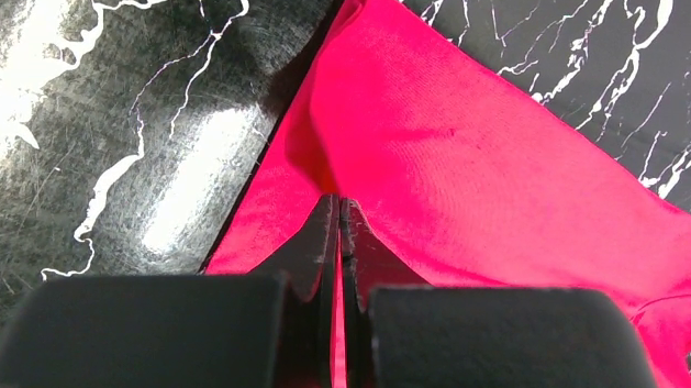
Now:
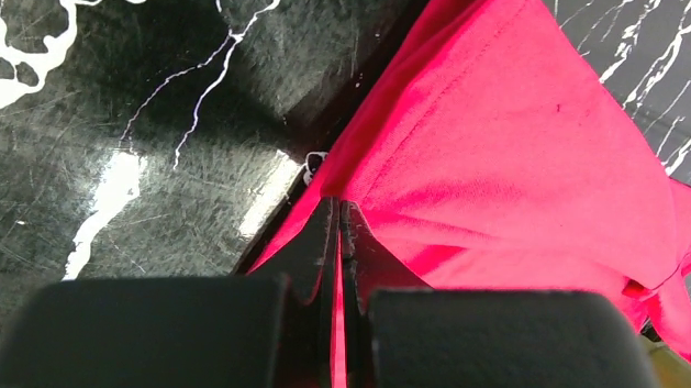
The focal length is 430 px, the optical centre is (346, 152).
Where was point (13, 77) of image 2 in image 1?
[60, 58]
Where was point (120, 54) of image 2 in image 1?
[131, 44]
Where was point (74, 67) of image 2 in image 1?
[100, 52]
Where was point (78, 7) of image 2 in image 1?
[104, 10]
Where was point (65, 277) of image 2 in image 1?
[85, 222]
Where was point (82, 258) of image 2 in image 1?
[100, 205]
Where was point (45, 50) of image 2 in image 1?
[81, 39]
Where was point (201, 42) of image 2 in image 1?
[190, 38]
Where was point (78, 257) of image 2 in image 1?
[96, 204]
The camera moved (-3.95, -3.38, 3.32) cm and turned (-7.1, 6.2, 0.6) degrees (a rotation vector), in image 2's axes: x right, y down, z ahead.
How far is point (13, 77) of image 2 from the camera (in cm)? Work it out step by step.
Same point in image 1: (60, 58)
Lens distortion: small
Corrected for the turn = (60, 58) rotated by (7.1, -6.2, -0.6) degrees = (-27, -7)
Disparity in y = -7 - 77 = -84 px
Pixels from centre = -7 - 152 = -159 px
Depth = (focal length × move down - pixels from centre × move ahead) / disparity = (430 × (-3.38) - (-159) × 3.32) / (-84) = (-1453.4 - (-527.88)) / (-84) = -925.52 / (-84) = 11.0 cm
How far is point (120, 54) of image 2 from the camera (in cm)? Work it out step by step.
Same point in image 1: (131, 44)
Lens distortion: small
Corrected for the turn = (131, 44) rotated by (7.1, -6.2, -0.6) degrees = (57, -21)
Disparity in y = -21 - 54 = -75 px
Pixels from centre = -21 - 152 = -173 px
Depth = (focal length × move down - pixels from centre × move ahead) / disparity = (430 × (-3.38) - (-173) × 3.32) / (-75) = (-1453.4 - (-574.36)) / (-75) = -879.04 / (-75) = 11.7 cm
